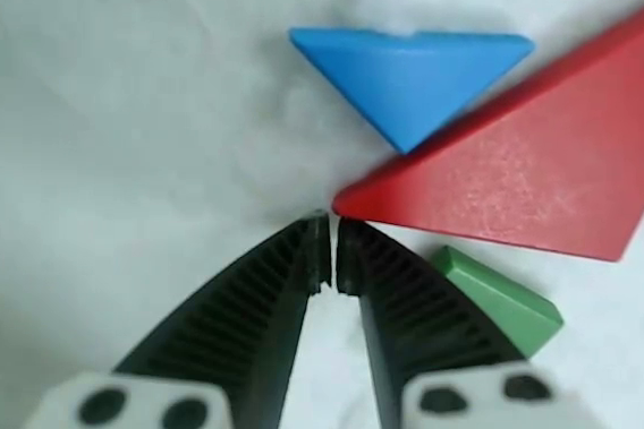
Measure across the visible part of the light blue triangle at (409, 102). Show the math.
Real size ≈ 2.4 cm
Edges: (408, 151), (412, 34)
Size in the image = √((412 - 408)² + (151 - 34)²) = 117 px
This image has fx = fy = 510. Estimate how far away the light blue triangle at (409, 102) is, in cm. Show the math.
Depth = focal length · real size / size in the image = 510 · 2.4 / 117 = 10.5 cm
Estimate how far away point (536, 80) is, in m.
0.11
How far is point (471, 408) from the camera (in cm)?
7.2
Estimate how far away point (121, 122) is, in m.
0.11
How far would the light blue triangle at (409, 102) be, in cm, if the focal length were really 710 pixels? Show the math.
Depth = focal length · real size / size in the image = 710 · 2.4 / 117 = 14.6 cm
